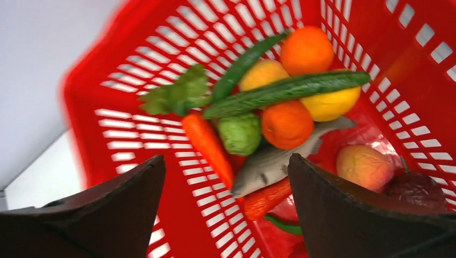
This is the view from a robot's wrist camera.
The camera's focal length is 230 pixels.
Q: One statement says the yellow fruit at pixel [329, 104] is right of the image centre; another says it is left. Which should be accepted, the second or the first?
1: the second
2: the first
A: 2
Q: If you widened the canvas to add room next to the yellow fruit at pixel [329, 104] on the side away from the green ball at pixel [240, 133], which edge would you extend, right or left?
1: right
2: left
A: 1
Q: In the camera image, which one lacks the other on its right side: the cucumber at pixel [284, 91] or the carrot at pixel [207, 144]?
1: the carrot
2: the cucumber
A: 2
Q: When the carrot at pixel [207, 144] and the cucumber at pixel [284, 91] are slid together sideways, which edge of the cucumber at pixel [284, 91] makes contact, left or right?
1: left
2: right
A: 1
Q: If the gripper moved sideways into the grey toy fish at pixel [274, 162], which side of the gripper, right or left, would trail behind the contact, as the camera sees it?
1: right
2: left
A: 2
Q: If fog creeps into the image from the top edge, which of the cucumber at pixel [284, 91] or the grey toy fish at pixel [274, 162] is swallowed first?
1: the grey toy fish
2: the cucumber
A: 2
